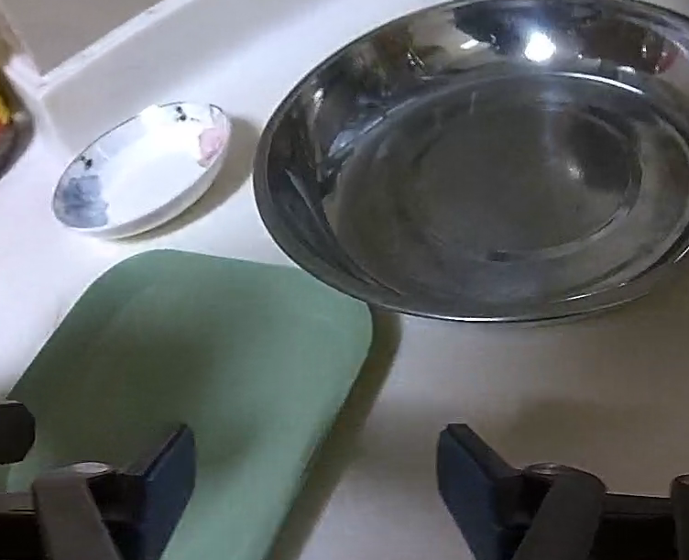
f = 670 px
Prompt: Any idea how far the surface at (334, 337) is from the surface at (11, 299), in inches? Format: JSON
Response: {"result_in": 7.4}

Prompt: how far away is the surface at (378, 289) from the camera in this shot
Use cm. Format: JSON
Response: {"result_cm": 23.5}

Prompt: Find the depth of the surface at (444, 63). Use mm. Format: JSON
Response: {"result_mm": 320}

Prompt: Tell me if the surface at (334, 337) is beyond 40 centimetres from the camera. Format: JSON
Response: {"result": false}

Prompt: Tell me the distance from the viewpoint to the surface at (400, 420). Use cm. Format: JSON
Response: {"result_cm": 22.4}

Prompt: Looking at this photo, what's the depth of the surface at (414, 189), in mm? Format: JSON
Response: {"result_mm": 278}

